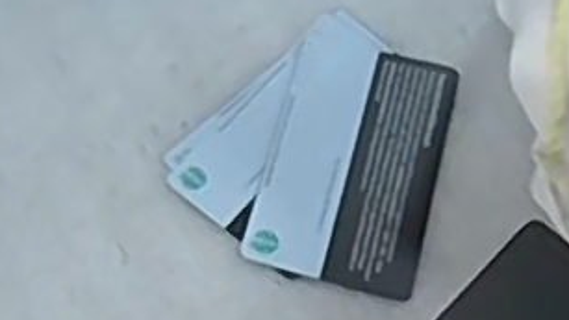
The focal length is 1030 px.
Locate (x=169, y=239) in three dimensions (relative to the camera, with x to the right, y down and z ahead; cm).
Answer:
(-3.6, 2.5, 32.7)

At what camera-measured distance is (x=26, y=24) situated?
14.15 inches

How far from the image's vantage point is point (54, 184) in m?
0.333

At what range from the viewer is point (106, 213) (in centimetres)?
32.9

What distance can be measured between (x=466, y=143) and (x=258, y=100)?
0.069 meters

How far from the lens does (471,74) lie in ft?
1.167

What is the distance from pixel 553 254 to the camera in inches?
8.63

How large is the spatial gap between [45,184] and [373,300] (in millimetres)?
111

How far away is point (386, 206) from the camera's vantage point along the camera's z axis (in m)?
0.333

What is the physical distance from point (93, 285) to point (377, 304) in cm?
8.7

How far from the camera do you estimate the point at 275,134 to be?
0.342 m

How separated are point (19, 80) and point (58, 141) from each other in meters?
0.029

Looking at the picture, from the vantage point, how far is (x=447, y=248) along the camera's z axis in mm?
328

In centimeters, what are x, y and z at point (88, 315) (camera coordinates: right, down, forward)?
(-6.0, 4.8, 31.5)

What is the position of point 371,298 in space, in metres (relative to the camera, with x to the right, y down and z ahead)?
(0.026, 0.042, 0.321)

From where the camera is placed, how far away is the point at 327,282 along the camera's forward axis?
32.3 centimetres

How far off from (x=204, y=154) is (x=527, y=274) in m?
0.144

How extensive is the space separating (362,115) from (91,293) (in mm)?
106
